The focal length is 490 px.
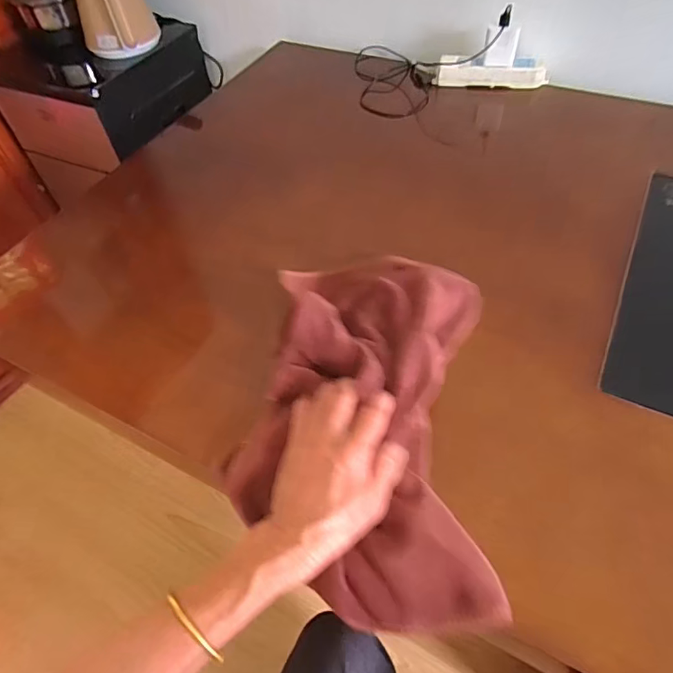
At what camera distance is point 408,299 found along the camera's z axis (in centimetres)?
47.2

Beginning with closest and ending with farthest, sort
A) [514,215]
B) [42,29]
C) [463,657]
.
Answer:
1. [514,215]
2. [463,657]
3. [42,29]

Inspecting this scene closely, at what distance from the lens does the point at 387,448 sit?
0.396 meters

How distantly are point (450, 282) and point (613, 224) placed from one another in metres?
0.202

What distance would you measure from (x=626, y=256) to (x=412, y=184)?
10.67 inches

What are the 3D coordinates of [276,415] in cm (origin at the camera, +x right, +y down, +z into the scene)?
(-5.4, 7.0, 43.4)

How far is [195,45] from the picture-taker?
1086 mm

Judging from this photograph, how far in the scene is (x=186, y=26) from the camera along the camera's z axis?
3.475 feet

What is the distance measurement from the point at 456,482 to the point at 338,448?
0.122m

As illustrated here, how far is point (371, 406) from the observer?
1.360 feet

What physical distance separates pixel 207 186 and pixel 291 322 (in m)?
0.312

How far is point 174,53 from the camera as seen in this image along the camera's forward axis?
41.23 inches

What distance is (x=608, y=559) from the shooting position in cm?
36.8

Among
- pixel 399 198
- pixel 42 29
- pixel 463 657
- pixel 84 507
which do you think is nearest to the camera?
pixel 399 198

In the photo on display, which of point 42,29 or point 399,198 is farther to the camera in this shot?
point 42,29

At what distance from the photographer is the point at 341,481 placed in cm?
35.8

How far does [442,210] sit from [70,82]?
0.984m

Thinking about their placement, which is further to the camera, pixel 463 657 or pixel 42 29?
pixel 42 29

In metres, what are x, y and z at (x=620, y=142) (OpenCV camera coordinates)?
(0.480, -0.328, 0.822)

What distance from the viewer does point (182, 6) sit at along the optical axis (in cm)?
105.3

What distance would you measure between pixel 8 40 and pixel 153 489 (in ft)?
3.476

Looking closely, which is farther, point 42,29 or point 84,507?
point 84,507

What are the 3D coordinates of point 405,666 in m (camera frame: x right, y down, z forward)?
(0.130, 0.627, 0.924)
